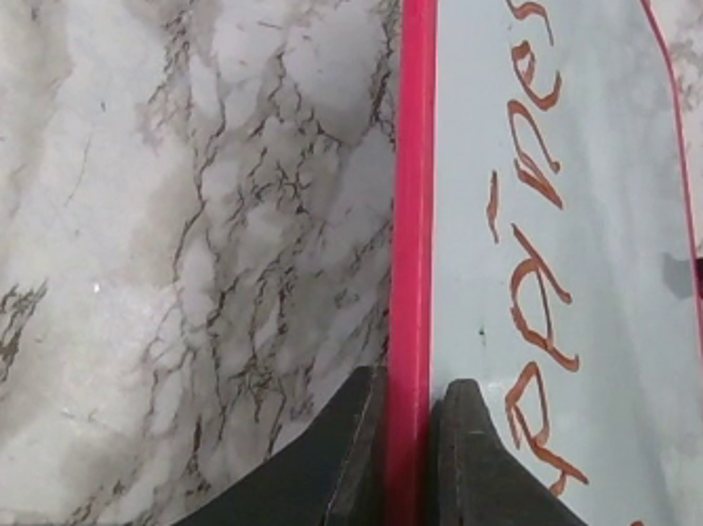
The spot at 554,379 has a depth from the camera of 197 millimetres.
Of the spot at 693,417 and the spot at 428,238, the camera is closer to the spot at 428,238.
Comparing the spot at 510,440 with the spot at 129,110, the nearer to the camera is the spot at 510,440.
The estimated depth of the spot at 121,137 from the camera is 344 millimetres.
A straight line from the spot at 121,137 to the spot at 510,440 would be 232 millimetres long.
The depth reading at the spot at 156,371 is 314 millimetres.
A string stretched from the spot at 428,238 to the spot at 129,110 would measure 231 millimetres.
